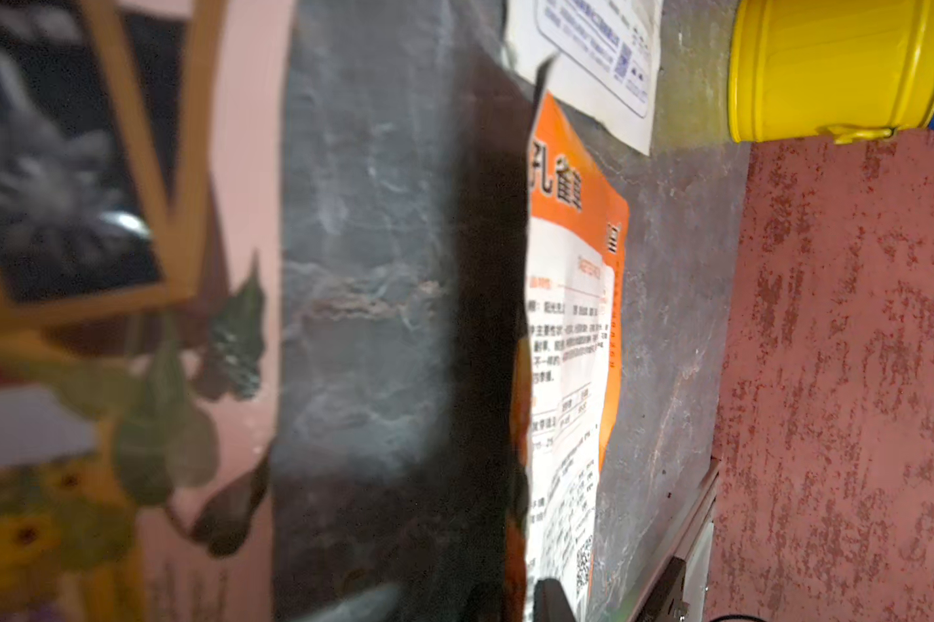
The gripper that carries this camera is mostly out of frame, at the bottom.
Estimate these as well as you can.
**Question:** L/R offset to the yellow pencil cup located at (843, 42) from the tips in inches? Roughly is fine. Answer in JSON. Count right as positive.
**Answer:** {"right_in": 8}

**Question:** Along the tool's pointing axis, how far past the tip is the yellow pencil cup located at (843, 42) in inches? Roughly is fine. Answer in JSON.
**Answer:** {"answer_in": 10}

